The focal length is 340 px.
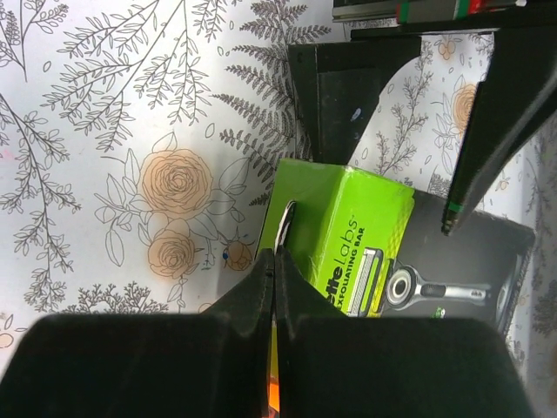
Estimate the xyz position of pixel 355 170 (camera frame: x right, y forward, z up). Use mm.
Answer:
(31, 138, 17)

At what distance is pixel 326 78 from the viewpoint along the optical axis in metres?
0.176

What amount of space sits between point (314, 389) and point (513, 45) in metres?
0.128

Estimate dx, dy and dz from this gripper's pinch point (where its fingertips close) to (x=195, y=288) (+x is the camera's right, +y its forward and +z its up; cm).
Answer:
(-4.8, 5.5, -2.6)

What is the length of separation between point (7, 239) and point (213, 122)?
0.396ft

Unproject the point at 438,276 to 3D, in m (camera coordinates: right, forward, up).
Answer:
(0.083, 0.177, -0.033)

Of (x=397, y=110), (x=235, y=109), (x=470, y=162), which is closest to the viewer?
(x=470, y=162)

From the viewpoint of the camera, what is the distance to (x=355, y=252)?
14.4cm

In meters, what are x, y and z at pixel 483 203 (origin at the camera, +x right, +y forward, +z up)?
(0.176, 0.291, 0.008)

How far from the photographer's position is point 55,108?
0.555 ft

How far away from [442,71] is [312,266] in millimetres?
213

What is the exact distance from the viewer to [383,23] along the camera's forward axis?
0.204m

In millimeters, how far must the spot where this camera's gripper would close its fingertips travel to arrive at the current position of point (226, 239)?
67

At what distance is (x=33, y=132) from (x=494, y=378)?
0.203 metres

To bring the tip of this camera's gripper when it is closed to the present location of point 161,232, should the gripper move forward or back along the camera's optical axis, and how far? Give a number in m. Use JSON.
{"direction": "forward", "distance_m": 0.045}

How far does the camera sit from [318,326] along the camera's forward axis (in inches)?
1.31

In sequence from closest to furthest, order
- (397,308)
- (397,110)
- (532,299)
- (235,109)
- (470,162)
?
(470,162), (397,308), (235,109), (397,110), (532,299)

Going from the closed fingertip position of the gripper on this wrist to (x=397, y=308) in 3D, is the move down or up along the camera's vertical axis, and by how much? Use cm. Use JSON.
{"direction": "down", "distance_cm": 2.7}

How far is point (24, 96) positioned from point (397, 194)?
18.3 centimetres

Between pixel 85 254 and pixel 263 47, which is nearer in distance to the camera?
pixel 85 254

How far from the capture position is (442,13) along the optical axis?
0.123 metres

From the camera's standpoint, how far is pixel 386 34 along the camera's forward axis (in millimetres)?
191

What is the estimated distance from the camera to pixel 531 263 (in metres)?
0.324

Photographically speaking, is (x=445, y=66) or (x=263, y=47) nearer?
(x=263, y=47)

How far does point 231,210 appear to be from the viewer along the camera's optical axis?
20.8 centimetres

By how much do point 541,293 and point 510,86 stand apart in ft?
1.022

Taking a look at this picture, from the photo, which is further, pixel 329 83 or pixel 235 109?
pixel 235 109
